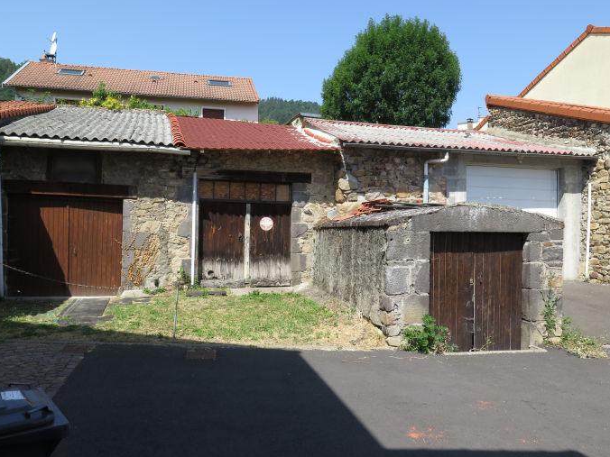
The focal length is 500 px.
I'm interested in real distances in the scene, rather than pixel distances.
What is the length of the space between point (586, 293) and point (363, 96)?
47.7 feet

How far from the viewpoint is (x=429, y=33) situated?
22.9m

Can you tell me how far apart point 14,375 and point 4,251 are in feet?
16.5

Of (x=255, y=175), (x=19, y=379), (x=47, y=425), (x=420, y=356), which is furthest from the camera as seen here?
(x=255, y=175)

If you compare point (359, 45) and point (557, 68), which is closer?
point (557, 68)

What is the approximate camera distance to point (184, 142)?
9.40m

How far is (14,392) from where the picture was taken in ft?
7.95

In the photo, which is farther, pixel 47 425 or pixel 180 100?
pixel 180 100

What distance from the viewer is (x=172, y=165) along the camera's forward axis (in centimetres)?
966

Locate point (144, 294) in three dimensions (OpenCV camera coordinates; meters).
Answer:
(-3.04, 1.25, 9.40)

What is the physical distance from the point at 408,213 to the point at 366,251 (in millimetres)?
938

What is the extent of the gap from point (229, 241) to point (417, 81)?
15527 millimetres

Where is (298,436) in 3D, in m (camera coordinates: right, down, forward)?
(-0.05, 1.58, 3.76)

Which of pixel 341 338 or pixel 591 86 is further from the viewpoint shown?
pixel 591 86

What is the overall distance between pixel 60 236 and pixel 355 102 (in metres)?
15.9

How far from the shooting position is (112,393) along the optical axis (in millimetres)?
4411

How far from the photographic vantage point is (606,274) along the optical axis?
36.5ft

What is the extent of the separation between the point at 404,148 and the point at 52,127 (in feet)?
22.6

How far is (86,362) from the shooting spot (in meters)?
5.21

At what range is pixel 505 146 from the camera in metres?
11.2

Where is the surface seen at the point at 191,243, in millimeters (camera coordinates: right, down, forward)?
(-2232, 302, 9752)

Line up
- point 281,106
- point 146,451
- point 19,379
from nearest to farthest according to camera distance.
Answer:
point 146,451 → point 19,379 → point 281,106

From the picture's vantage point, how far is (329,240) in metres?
9.34
